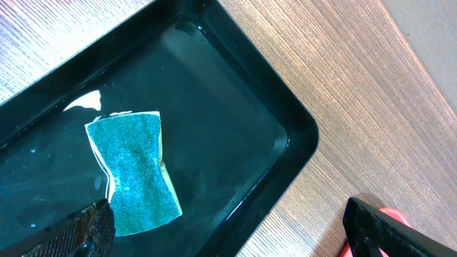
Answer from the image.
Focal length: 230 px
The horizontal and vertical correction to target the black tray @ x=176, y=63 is 0.049 metres left and 0.032 metres up.
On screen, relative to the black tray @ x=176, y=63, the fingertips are lower.
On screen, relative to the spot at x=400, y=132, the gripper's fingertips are lower.
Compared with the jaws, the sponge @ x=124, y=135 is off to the left.
